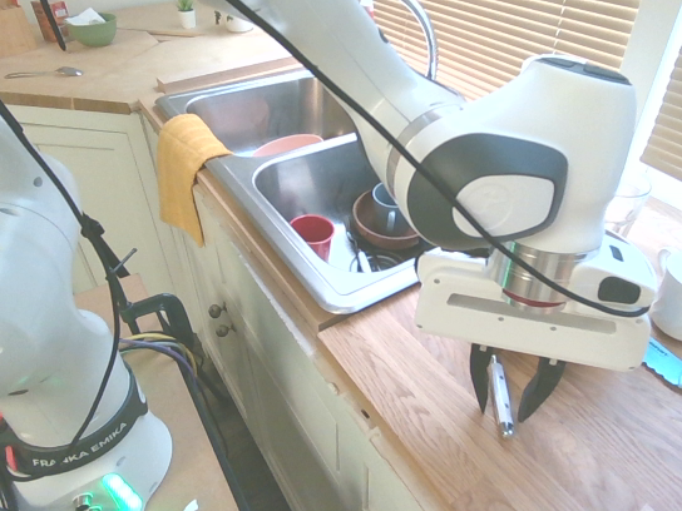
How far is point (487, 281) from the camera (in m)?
0.42
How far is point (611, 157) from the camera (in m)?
0.33
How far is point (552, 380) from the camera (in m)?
0.46
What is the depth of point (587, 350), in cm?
42.5
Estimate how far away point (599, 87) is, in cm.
31.7
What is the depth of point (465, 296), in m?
0.44
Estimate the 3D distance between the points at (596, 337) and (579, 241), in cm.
10.6
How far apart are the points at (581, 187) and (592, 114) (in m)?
0.05
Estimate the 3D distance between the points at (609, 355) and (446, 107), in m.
0.26
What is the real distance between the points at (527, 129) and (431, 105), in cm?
7.2
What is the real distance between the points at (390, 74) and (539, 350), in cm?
27.2
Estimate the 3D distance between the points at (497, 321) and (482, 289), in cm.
3.5
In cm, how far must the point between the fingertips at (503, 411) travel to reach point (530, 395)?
4.0
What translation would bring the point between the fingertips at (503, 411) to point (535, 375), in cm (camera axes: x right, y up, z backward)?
2.0, 4.8, 3.5
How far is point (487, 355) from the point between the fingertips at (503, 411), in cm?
8.3
